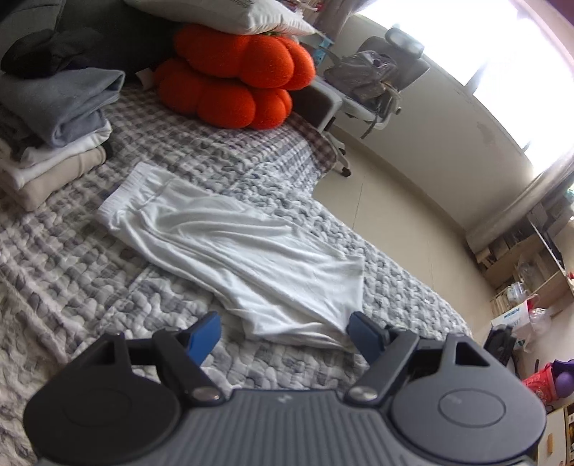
How far is it from point x=412, y=171 over to point x=78, y=315?
[A] 4.3 m
[B] 0.8 m
[C] 2.4 m
[D] 1.4 m
[C] 2.4 m

i need the depth for point x=78, y=315
[A] 0.1 m
[B] 0.2 m
[B] 0.2 m

From the camera, how far is point x=474, y=250?
[A] 3.2 m
[B] 2.0 m
[B] 2.0 m

Compute the depth of point x=187, y=134 in camera coordinates.
[A] 0.5 m
[B] 2.1 m
[C] 1.0 m
[D] 4.3 m
[A] 0.5 m

How far away does point x=428, y=175 sit from the point where this was shot?
[A] 2.1 m
[B] 9.0 m
[C] 4.3 m
[A] 2.1 m

What depth does the camera see point x=412, y=171 at?
[A] 9.1 m
[B] 2.1 m
[C] 4.4 m
[D] 1.0 m
[B] 2.1 m

Quick one: depth of point x=395, y=150?
[A] 2.0 m
[B] 0.4 m
[C] 0.2 m
[D] 0.9 m
[A] 2.0 m

